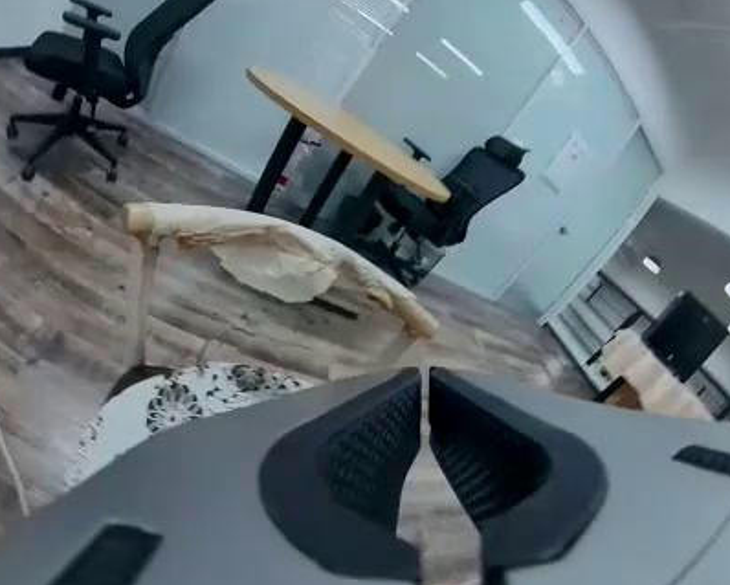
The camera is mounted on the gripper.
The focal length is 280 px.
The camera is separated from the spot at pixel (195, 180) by 1.46 metres.
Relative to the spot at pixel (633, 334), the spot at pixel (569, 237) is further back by 0.83 metres.
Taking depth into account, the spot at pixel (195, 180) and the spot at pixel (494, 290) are 2.65 metres apart.
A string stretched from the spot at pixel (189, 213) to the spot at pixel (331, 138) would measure 0.55 metres.
